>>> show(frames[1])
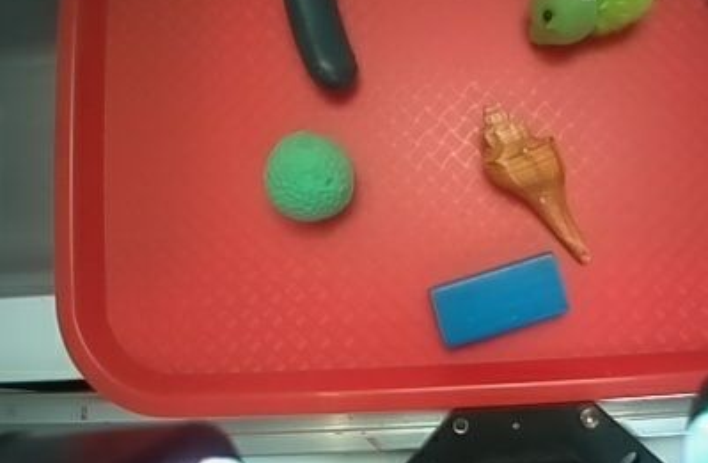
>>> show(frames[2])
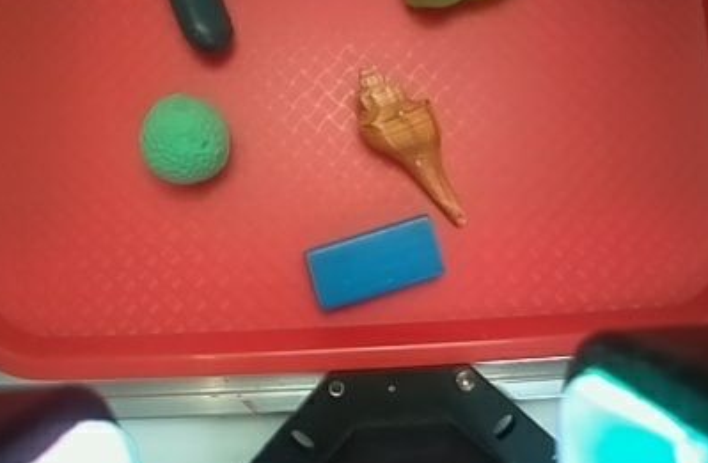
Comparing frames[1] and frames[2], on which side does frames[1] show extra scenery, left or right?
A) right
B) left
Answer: B
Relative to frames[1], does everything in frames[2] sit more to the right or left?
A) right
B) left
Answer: B
